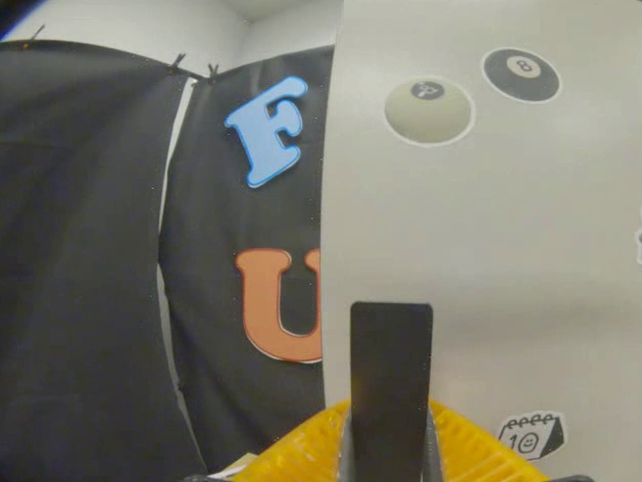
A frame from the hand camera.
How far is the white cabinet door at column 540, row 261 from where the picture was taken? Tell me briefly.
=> About 14.4 cm from the camera.
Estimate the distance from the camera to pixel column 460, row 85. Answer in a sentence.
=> Pixel column 460, row 85 sits about 16.5 cm away.
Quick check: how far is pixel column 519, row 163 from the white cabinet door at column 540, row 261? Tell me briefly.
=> Straight line: 6.2 cm.
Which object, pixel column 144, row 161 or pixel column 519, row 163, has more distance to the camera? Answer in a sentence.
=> Pixel column 144, row 161 is the more distant one.
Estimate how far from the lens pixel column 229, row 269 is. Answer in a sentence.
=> It's roughly 89.9 cm from the lens.
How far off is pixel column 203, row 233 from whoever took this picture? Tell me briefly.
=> Maybe 94.0 cm.
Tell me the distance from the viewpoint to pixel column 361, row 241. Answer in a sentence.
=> The camera is 16.7 cm from pixel column 361, row 241.
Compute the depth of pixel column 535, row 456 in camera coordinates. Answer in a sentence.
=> It's roughly 12.5 cm from the lens.
